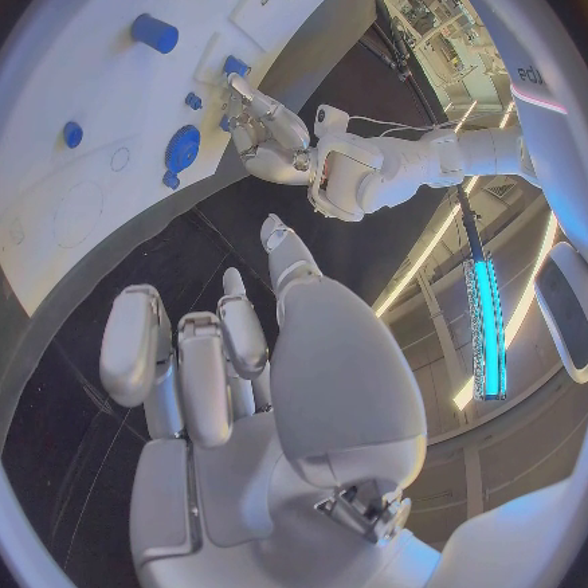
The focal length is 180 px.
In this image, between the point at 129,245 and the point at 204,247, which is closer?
the point at 129,245

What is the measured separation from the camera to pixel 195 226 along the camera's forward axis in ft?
2.66

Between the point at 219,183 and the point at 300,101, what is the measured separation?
365mm

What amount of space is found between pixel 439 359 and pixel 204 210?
3097 mm

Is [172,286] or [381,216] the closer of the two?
[172,286]

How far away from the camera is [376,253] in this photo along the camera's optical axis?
1.22 metres

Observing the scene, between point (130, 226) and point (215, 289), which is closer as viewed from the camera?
point (130, 226)

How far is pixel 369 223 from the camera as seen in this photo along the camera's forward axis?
1.13m

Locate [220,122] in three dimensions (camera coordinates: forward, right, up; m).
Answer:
(0.247, -0.123, 0.239)

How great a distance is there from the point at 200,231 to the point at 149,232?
0.62 meters

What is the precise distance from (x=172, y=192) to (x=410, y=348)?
3.07 m

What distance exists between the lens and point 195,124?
196 mm

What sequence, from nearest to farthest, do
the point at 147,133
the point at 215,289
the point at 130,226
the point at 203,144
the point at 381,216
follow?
1. the point at 147,133
2. the point at 130,226
3. the point at 203,144
4. the point at 215,289
5. the point at 381,216

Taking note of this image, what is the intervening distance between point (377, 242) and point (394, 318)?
2.15 meters

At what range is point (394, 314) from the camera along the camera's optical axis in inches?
115.78

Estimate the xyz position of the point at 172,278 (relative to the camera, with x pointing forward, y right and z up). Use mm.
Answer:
(725, -560, 62)

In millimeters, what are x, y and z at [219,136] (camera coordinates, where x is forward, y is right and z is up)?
(279, -138, 241)

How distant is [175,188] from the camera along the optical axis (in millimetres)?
223

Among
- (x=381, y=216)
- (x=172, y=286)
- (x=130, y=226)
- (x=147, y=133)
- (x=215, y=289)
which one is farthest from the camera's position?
(x=381, y=216)

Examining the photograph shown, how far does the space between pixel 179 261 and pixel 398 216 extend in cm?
138.0

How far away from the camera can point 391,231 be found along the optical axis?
1.18m

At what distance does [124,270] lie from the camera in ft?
1.70

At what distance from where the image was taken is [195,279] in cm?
82.0
